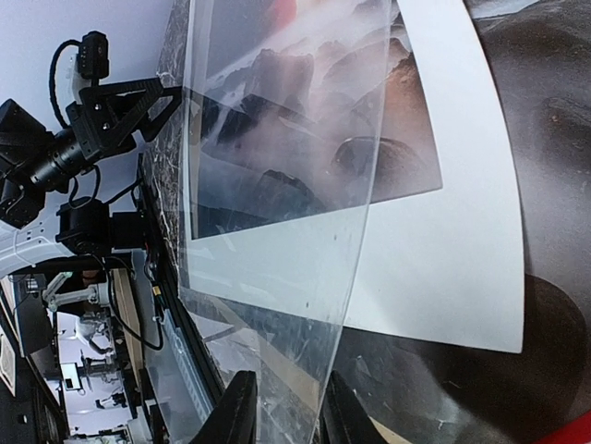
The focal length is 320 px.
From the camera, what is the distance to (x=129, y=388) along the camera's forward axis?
2.703 meters

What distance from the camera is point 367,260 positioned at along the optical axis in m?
0.122

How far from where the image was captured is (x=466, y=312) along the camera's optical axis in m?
0.087

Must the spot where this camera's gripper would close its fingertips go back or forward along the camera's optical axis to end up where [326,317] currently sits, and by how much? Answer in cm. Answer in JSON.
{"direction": "forward", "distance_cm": 5.0}

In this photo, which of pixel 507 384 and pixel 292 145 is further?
pixel 292 145

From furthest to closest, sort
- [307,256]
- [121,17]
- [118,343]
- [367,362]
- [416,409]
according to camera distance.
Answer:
[118,343] > [121,17] > [307,256] > [367,362] > [416,409]

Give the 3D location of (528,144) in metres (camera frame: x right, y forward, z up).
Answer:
(0.069, 0.070, 0.022)

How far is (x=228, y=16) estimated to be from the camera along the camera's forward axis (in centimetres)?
23.0

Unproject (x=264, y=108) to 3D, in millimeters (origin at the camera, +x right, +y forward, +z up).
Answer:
(-14, 183, 69)

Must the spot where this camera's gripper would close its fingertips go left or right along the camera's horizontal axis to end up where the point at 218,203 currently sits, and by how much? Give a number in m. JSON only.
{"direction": "left", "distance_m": 0.054}

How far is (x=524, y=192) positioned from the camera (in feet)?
0.238

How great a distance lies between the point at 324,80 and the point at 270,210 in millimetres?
79

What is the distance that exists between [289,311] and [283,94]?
4.71 inches

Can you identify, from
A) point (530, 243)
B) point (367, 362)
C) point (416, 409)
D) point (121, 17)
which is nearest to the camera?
point (530, 243)

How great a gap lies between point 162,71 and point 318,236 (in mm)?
448

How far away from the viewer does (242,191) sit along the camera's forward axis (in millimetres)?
209

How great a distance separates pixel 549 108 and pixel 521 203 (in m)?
0.029

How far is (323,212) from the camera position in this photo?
144 millimetres

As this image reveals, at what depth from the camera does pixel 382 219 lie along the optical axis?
0.115 metres

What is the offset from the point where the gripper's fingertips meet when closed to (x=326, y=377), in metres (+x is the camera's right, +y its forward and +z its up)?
(0.019, 0.049, -0.024)

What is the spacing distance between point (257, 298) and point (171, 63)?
0.386 meters

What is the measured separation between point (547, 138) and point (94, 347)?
375.0cm

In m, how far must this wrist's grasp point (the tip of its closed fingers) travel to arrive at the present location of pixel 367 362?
0.046

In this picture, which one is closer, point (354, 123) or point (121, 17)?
point (354, 123)

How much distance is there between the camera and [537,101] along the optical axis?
0.066m

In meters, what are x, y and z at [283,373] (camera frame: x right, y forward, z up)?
(-0.002, 0.176, -0.090)

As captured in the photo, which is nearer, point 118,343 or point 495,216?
point 495,216
